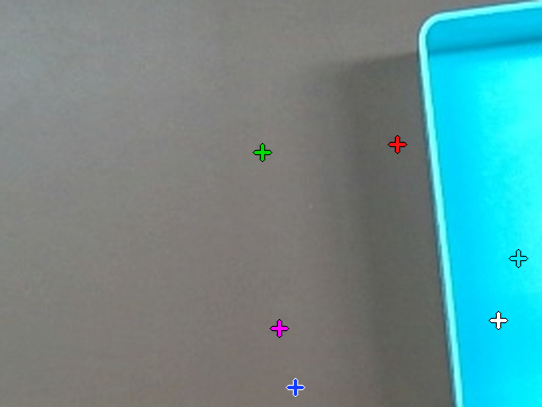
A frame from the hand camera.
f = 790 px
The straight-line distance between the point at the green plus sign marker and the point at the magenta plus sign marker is 13.3 centimetres.
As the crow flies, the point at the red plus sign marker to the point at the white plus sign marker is 15.4 centimetres.
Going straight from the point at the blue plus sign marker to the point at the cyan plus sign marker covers 19.7 centimetres.
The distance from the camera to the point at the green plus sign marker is 59.3 centimetres.
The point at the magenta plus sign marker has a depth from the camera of 60.2 centimetres.
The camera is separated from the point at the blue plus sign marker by 60.4 centimetres.
